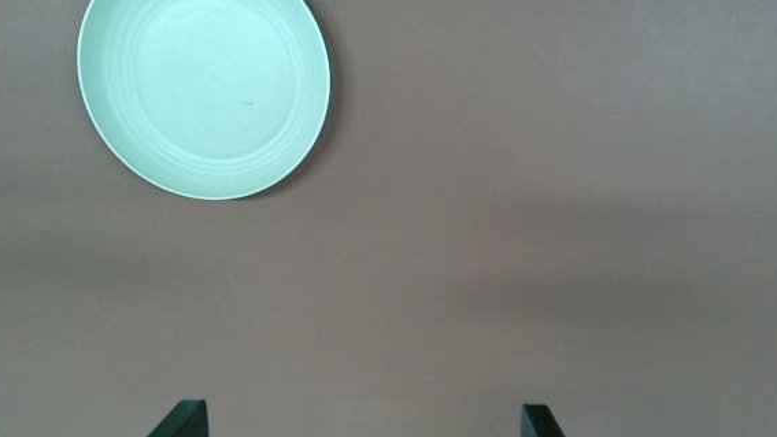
Question: Check whether the mint green plate at <204, 71> sits less than 30 cm away from the jaw tips. Return a boolean.
Answer: False

